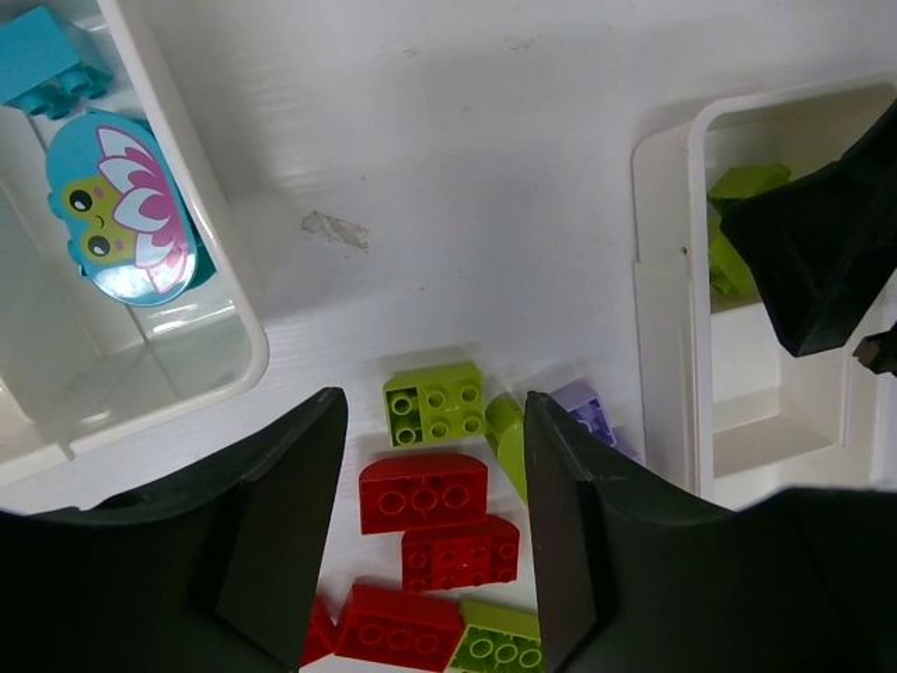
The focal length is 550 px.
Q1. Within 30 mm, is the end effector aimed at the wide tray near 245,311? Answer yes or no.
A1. No

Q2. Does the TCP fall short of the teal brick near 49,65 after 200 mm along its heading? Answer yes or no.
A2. No

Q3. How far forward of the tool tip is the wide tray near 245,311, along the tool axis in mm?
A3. 27

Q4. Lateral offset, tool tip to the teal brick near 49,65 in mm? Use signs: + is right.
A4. -130

